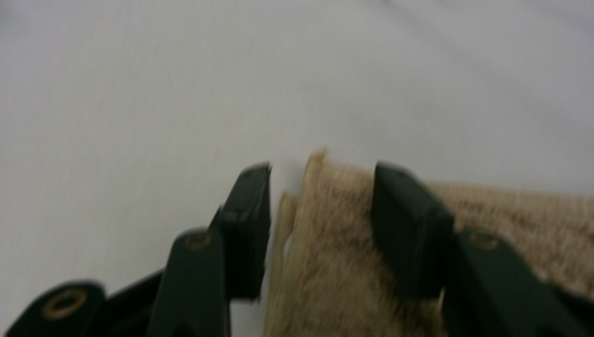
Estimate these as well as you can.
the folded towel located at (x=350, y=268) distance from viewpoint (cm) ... 8.8
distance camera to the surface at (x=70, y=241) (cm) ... 11.6
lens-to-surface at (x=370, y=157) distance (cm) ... 12.7
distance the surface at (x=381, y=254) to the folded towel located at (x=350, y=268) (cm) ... 1.0
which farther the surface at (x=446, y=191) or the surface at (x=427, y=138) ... surface at (x=427, y=138)
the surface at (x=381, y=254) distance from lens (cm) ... 8.9
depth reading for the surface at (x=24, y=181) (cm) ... 12.8
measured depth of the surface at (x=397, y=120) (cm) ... 13.5
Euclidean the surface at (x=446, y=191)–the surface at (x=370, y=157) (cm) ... 3.6
